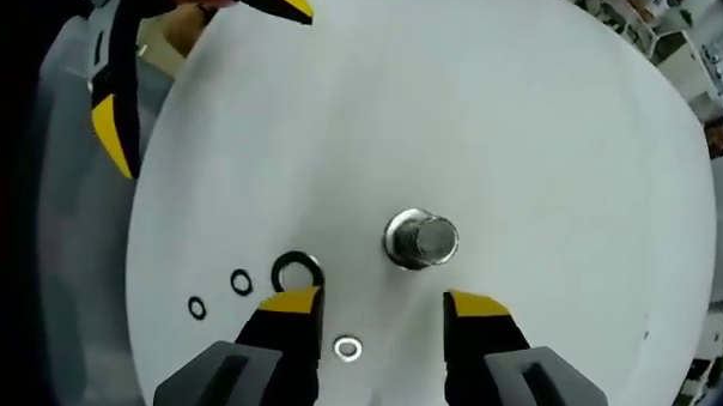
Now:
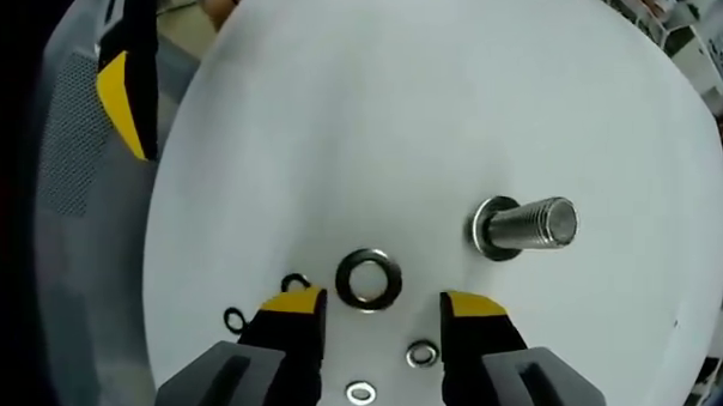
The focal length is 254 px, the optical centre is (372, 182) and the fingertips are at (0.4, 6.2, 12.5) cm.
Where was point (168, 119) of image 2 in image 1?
[147, 131]
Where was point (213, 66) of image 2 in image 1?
[187, 84]
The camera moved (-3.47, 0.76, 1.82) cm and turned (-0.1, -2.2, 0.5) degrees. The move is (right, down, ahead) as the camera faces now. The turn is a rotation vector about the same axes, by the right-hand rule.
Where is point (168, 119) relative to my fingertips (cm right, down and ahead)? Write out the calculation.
In image 1: (147, 131)
Lens distortion: too large to triangulate
Depth by eye ≈ 16.7 cm
Right of the camera ≈ -18.3 cm
Down from the camera ≈ -5.7 cm
Offset = (right, down, depth) - fingertips = (-18.3, -5.7, 16.7) - (0.4, 6.2, 12.5) = (-18.7, -11.9, 4.2) cm
Would the fingertips close on that exact spot? no
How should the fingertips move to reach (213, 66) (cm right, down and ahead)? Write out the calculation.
In image 1: (187, 84)
Lens distortion: large, but it has little effect on this depth
Corrected for the turn = (187, 84) rotated by (0.1, 2.2, -0.5) degrees = (201, 88)
Parallax in y = 88 - 66 = 22 px
Pixels from centre = 88 - 182 = -94 px
Depth = (focal length × move down - pixels from centre × move ahead) / parallax = (254 × 0.76 - (-94) × 1.82) / 22 = (193.04 - (-171.08)) / 22 = 364.12 / 22 = 16.6 cm
Right of the camera ≈ -13.4 cm
Down from the camera ≈ -9.8 cm
Offset = (right, down, depth) - fingertips = (-13.4, -9.8, 16.6) - (0.4, 6.2, 12.5) = (-13.8, -16.0, 4.1) cm
Would the fingertips close on that exact spot? no
